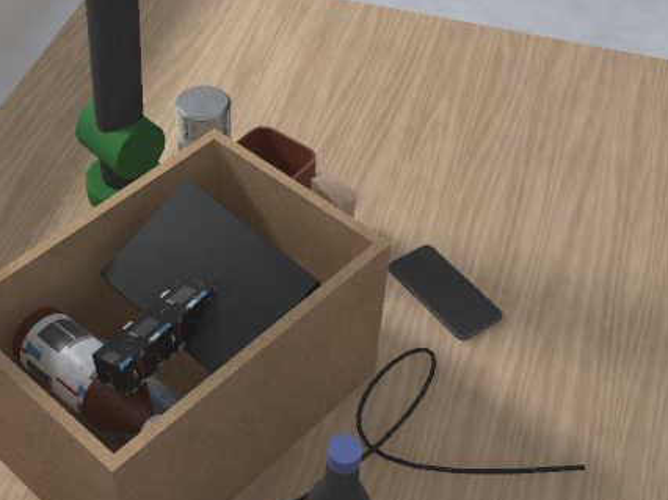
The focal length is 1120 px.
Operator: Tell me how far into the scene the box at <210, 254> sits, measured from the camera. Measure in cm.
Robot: 115.9 cm
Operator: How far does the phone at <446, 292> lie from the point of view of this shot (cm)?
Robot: 140.6 cm
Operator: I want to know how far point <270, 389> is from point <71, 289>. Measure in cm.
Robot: 25.3 cm
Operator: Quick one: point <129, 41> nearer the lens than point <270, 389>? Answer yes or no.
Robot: no
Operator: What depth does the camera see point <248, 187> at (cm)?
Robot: 126.9 cm
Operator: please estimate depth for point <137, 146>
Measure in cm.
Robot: 140.0 cm
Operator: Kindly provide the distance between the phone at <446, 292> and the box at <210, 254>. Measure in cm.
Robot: 36.5 cm
